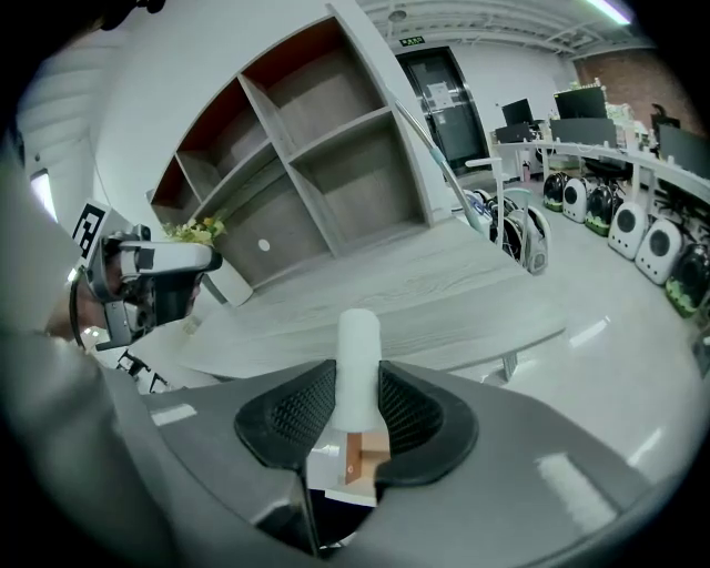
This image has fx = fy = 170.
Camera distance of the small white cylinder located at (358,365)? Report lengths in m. About 0.106 m
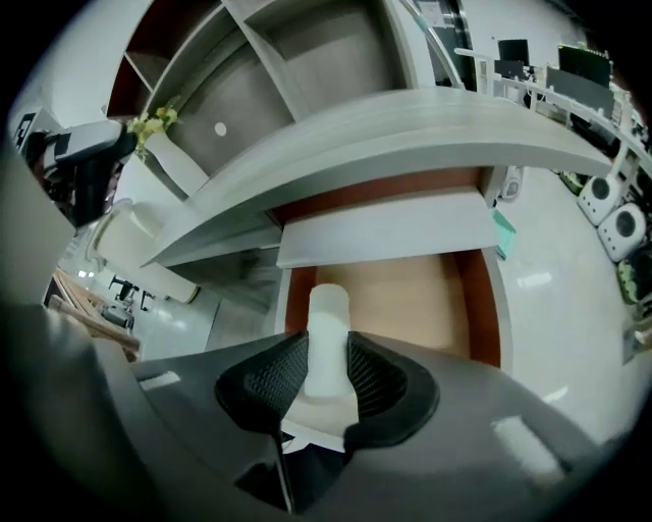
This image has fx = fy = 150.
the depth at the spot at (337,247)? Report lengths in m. About 0.118 m
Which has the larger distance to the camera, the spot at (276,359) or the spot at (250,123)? The spot at (250,123)
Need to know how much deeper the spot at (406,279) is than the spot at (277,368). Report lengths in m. About 0.114 m
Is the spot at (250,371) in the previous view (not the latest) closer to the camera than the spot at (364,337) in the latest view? Nope
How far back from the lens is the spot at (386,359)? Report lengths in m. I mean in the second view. About 0.060 m
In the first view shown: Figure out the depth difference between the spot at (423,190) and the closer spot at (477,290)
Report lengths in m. About 0.148 m
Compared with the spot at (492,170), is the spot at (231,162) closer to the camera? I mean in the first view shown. Yep
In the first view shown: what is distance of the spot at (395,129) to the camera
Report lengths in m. About 0.284 m
